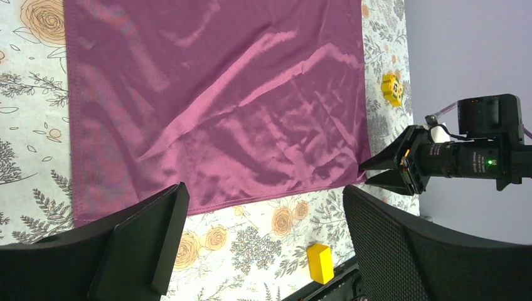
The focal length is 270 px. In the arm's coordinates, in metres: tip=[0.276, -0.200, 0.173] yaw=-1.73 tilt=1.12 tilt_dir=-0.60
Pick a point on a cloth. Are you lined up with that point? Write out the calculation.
Cloth: at (216, 95)
Going straight down, the gripper lands at: (158, 181)
Offset right in the picture ≈ 0.063 m
Offset up in the picture ≈ 0.099 m
Picture right, in the arm's axes = (cos(yaw), sin(yaw)) = (cos(-1.73), sin(-1.73)) = (-0.159, -0.987)
Picture up, in the arm's axes = (-sin(yaw), cos(yaw)) = (0.987, -0.159)
Move = offset right · picture right + offset up · picture up = 0.063 · (-0.159, -0.987) + 0.099 · (0.987, -0.159) = (0.088, -0.078) m
Goal = tip + move = (0.276, -0.200) + (0.088, -0.078) = (0.364, -0.278) m
Distance to move = √(0.088² + (-0.078)²) = 0.118 m
Lined up (within 0.02 m)? 0.118 ≥ 0.02, so no
